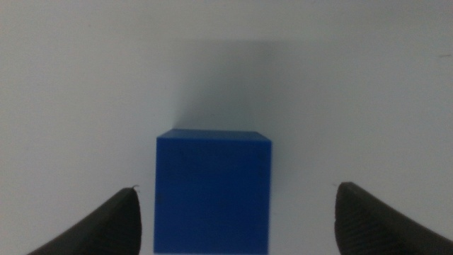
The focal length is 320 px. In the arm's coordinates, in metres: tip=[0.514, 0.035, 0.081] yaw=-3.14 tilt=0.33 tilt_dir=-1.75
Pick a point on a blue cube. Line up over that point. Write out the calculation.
Blue cube: pixel (213, 191)
Going straight down, the gripper lands at: (234, 187)
Offset right in the image ~ -0.010 m
Offset up in the image ~ -0.002 m
Image right, in the arm's axes = (cos(yaw), sin(yaw)) = (cos(-3.14), sin(-3.14)) = (-1.000, -0.002)
Image up, in the arm's axes = (-sin(yaw), cos(yaw)) = (0.002, -1.000)
Move = offset right * image right + offset up * image up = -0.010 * (-1.000, -0.002) + (-0.002) * (0.002, -1.000) = (0.010, 0.002) m
Goal = tip + move = (0.514, 0.035) + (0.010, 0.002) = (0.524, 0.037) m
Length of the move = sqrt(0.010**2 + 0.002**2) = 0.010 m
Lined up before the move (within 0.02 m)? 0.010 < 0.02, so yes
